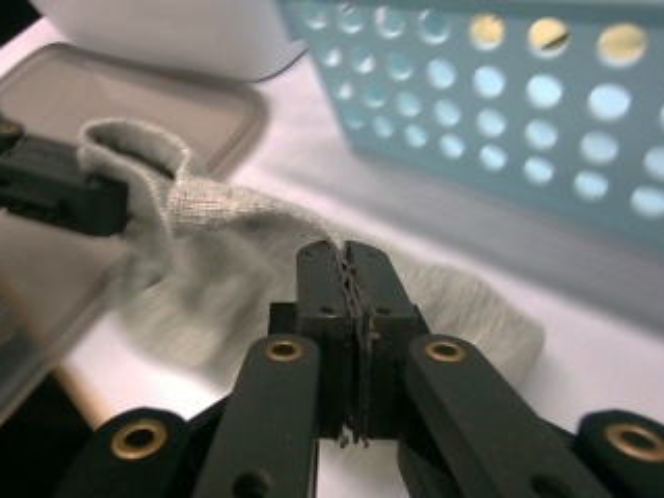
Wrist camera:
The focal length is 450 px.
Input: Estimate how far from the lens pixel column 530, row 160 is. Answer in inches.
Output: 5.6 inches.
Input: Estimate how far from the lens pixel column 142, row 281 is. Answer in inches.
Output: 7.2 inches.
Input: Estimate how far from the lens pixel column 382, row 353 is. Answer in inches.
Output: 2.9 inches.
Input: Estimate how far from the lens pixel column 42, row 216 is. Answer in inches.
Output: 5.7 inches.
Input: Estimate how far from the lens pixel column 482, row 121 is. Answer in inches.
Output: 5.6 inches.
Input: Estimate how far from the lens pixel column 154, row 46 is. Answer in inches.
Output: 11.4 inches.
